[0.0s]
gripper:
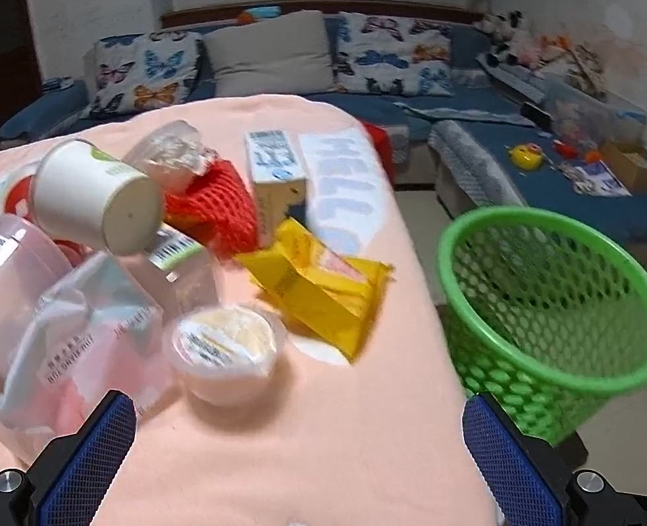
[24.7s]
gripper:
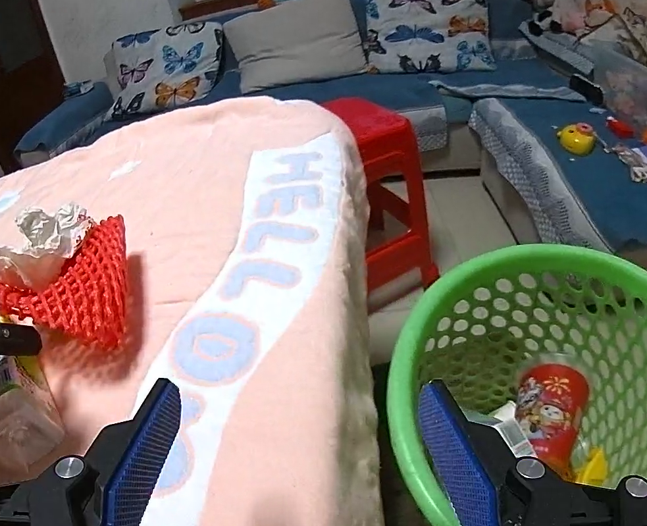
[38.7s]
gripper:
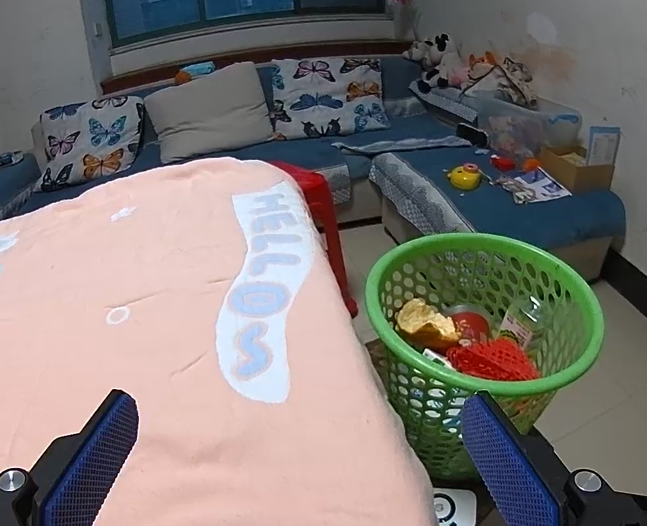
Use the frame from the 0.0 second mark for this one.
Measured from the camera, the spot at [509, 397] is 12.6 inches away.
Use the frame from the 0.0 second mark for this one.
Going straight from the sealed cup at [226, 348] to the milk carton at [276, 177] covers 5.6 inches.
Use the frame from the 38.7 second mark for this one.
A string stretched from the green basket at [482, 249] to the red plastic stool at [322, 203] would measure 25.6 inches.
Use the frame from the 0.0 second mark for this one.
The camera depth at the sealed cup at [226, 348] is 8.3 inches.
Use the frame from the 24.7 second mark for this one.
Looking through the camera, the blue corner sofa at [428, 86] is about 56.0 inches away.
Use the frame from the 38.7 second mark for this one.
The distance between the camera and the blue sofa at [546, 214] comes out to 45.4 inches.
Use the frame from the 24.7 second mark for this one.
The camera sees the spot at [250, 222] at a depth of 12.8 inches.
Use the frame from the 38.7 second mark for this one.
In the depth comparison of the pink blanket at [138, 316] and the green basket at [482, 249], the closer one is the pink blanket.
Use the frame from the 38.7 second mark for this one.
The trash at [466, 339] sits 19.3 inches from the camera.
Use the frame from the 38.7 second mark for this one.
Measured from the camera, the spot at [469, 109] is 70.1 inches away.
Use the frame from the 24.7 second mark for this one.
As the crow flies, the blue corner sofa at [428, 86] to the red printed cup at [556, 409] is 55.1 inches.
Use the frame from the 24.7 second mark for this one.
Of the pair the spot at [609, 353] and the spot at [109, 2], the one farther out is the spot at [109, 2].
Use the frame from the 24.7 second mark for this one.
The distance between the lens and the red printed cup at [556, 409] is 11.6 inches.
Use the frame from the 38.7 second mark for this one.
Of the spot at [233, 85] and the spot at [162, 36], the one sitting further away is the spot at [162, 36].
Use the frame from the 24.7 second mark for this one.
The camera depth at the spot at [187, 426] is 7.6 inches.
